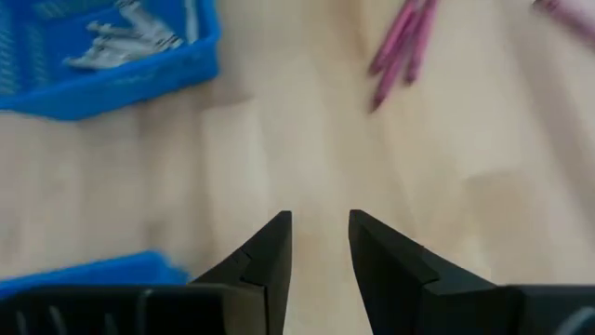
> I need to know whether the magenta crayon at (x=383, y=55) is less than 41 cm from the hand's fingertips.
yep
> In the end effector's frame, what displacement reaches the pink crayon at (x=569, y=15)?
20.4 cm to the right; 8.6 cm up; 16.7 cm forward
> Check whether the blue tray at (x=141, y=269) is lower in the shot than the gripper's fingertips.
yep
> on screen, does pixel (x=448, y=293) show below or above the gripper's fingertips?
below
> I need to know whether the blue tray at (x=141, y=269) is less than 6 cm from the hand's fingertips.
nope
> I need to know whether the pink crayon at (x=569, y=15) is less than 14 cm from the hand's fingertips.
nope
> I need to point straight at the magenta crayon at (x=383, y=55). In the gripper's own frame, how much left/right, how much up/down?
5.6 cm to the right; 5.7 cm up
